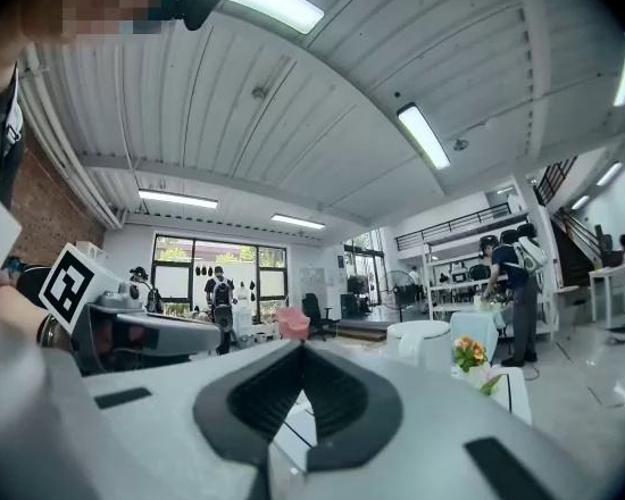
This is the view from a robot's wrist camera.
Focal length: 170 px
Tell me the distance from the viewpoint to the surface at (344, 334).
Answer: 3.84 m
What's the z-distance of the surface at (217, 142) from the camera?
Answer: 1.68 m
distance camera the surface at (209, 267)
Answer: 3.76 m
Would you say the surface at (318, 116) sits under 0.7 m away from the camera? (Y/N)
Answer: N
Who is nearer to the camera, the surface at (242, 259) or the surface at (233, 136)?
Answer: the surface at (233, 136)
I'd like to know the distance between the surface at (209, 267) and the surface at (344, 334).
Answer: 3.67 m
